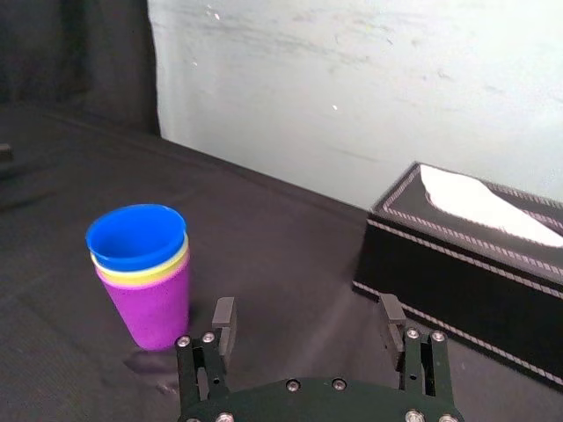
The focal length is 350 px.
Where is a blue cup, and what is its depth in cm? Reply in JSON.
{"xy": [135, 237], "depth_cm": 26.3}
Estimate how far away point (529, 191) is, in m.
0.57
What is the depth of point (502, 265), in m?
0.24
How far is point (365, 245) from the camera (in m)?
0.31
